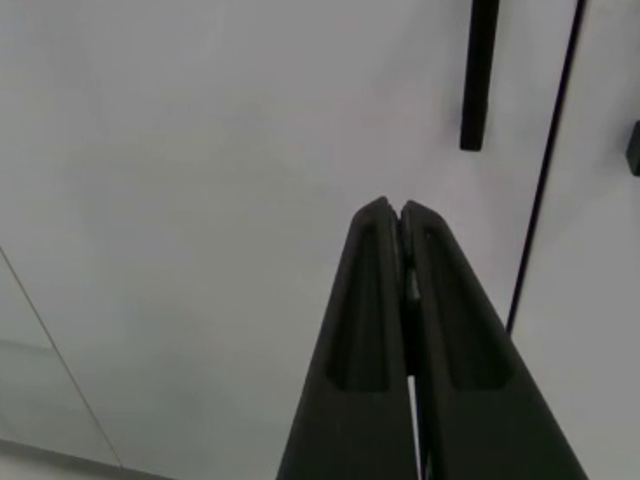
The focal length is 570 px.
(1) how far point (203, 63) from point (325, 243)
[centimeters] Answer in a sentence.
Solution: The straight-line distance between point (203, 63) and point (325, 243) is 12.6cm.
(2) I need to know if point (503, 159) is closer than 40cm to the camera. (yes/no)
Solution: Yes
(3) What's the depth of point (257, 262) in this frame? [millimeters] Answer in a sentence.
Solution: From the viewpoint of this photo, point (257, 262) is 375mm away.
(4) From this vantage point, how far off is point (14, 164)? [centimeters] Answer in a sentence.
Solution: The camera sees point (14, 164) at a depth of 37.3cm.
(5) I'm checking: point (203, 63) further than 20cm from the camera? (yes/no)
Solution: Yes
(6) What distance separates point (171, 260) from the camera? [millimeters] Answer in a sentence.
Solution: Looking through the camera, point (171, 260) is about 395mm away.
